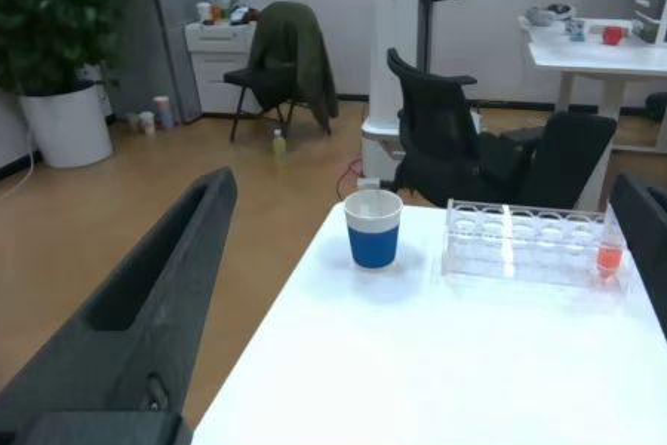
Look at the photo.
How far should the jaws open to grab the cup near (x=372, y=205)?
6.2 cm
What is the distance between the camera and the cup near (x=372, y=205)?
64.4 cm
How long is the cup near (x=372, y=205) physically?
10.3 cm
